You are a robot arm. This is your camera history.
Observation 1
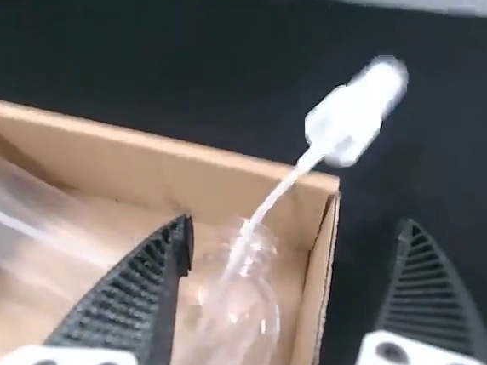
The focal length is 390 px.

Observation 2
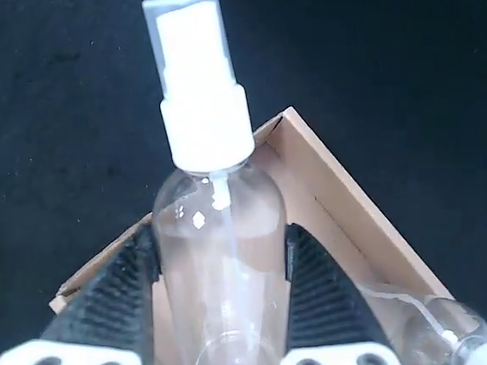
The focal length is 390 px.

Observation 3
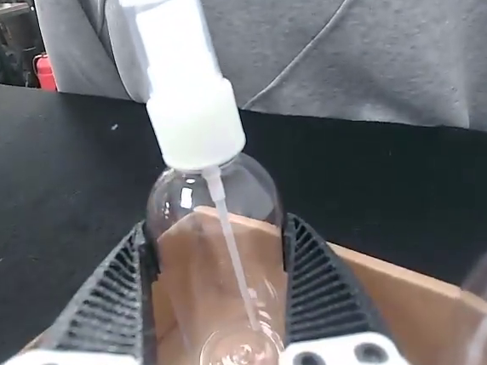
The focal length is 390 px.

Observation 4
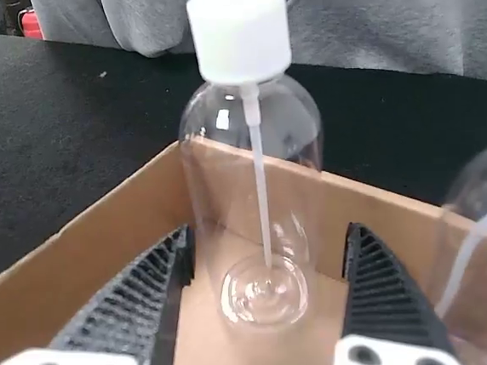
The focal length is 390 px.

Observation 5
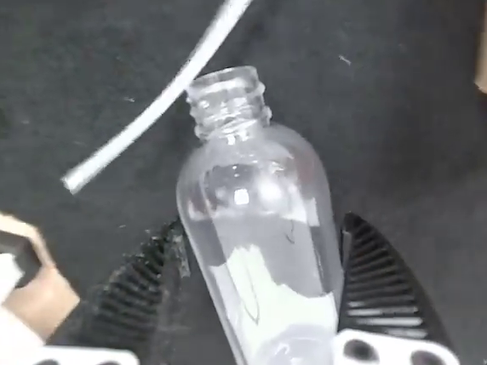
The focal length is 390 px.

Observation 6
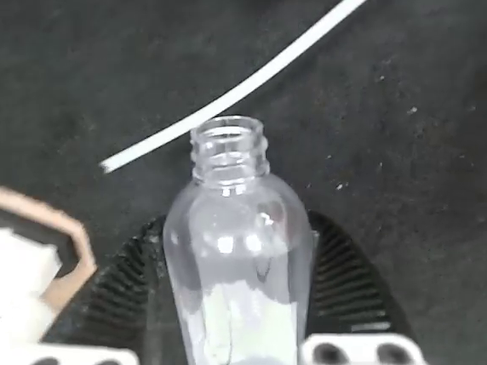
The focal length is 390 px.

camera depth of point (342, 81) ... 11.3 cm.
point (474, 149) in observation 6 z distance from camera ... 12.4 cm.
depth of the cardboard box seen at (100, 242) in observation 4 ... 14.6 cm.
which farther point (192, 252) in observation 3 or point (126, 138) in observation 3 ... Point (126, 138) in observation 3.
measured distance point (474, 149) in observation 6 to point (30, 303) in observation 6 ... 16.3 cm.
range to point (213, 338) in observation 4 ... 15.9 cm.
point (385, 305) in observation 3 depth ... 13.3 cm.
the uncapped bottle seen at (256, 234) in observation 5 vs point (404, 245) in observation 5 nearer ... The uncapped bottle seen at (256, 234) in observation 5.
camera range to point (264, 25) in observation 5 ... 10.6 cm.
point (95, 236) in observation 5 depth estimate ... 13.2 cm.
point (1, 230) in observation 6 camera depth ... 13.5 cm.
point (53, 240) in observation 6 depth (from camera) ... 13.8 cm.
